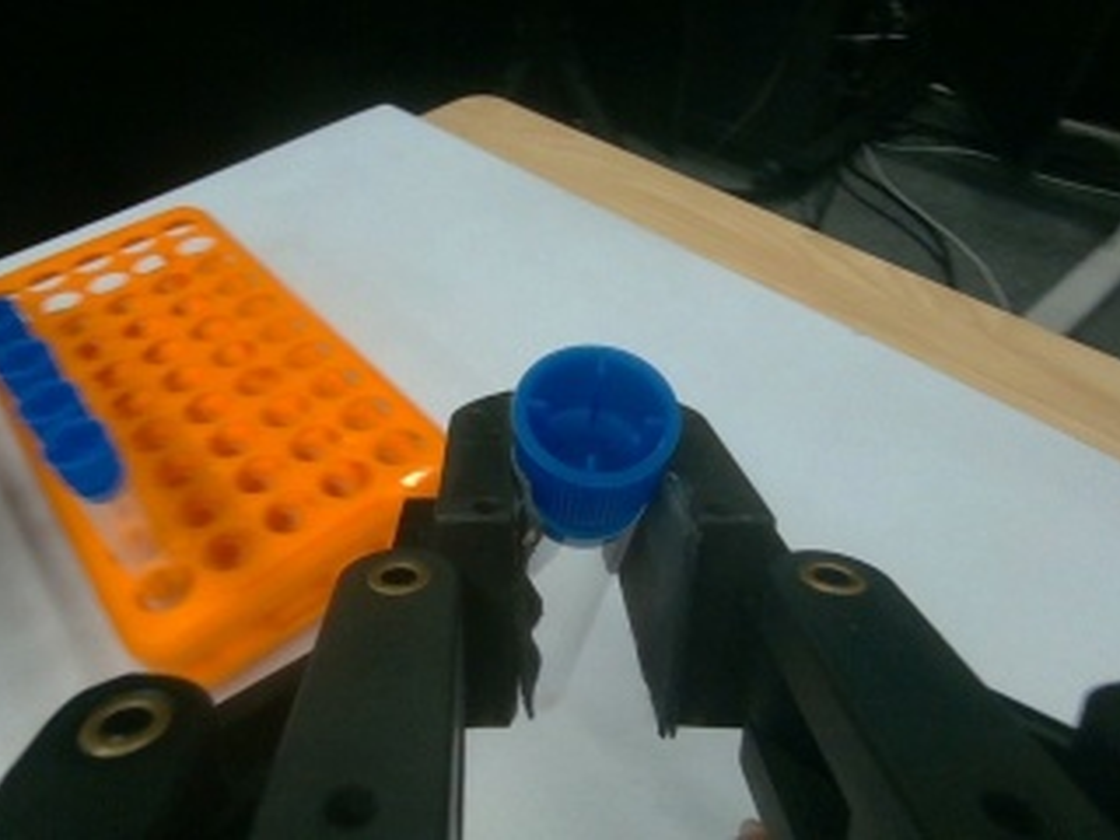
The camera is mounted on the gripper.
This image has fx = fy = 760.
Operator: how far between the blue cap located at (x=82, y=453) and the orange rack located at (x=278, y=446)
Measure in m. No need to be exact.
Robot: approx 0.09 m
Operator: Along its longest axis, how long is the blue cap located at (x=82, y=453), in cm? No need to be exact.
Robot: Looks like 2 cm.
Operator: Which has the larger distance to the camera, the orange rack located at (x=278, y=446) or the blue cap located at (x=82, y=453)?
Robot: The orange rack, by depth.
